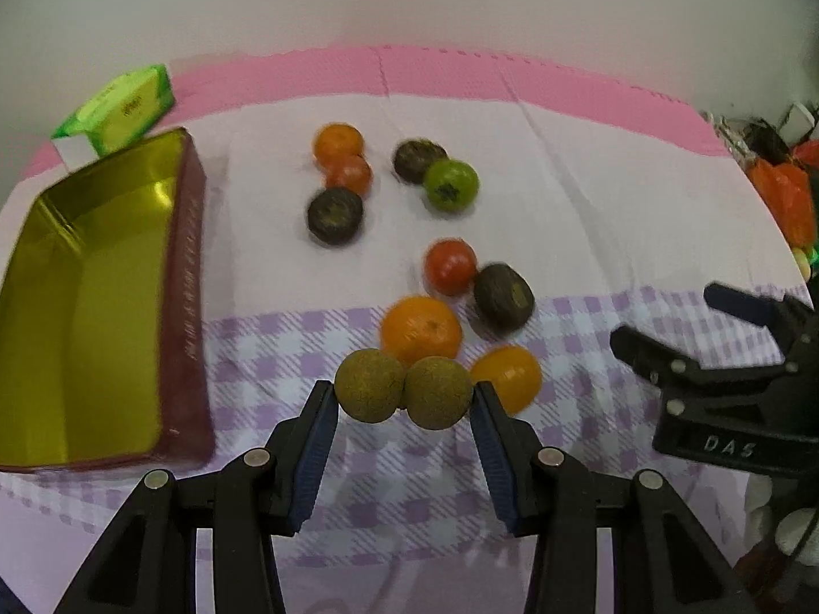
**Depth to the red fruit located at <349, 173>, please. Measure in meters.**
0.219 m

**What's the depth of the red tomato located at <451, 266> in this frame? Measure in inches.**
7.5 in

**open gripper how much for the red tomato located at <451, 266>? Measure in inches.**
1.2 in

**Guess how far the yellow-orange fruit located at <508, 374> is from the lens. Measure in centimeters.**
15.5 cm

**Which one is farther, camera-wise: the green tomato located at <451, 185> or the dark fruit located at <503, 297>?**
The green tomato

